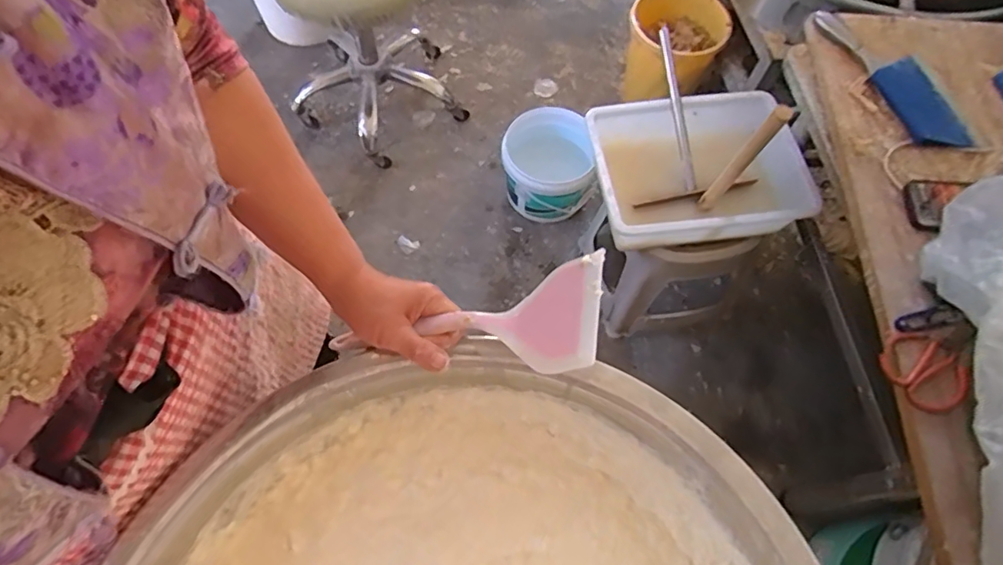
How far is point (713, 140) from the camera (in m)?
0.921
